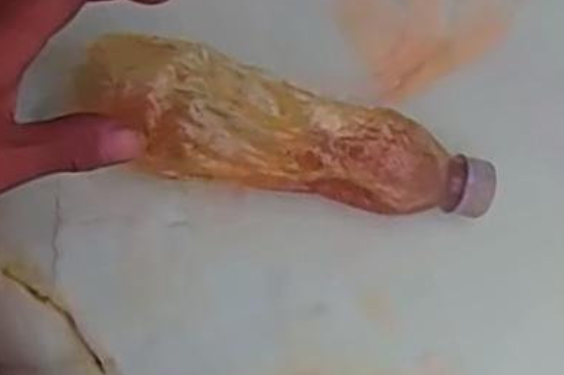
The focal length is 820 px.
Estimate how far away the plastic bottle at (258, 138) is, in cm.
43.4
